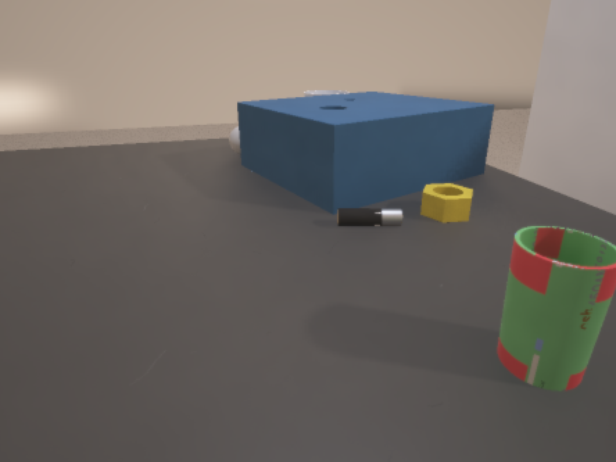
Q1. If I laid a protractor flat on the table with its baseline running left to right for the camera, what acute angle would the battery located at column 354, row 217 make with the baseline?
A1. approximately 2 deg

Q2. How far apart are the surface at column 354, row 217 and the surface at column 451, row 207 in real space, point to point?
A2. approximately 8.0 centimetres

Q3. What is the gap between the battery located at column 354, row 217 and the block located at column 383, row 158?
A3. approximately 1.5 centimetres

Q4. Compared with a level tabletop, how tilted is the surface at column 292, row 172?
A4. approximately 90 deg

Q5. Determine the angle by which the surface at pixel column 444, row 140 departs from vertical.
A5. approximately 0 deg

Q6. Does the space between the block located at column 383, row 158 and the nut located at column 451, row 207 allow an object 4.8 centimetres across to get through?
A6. no

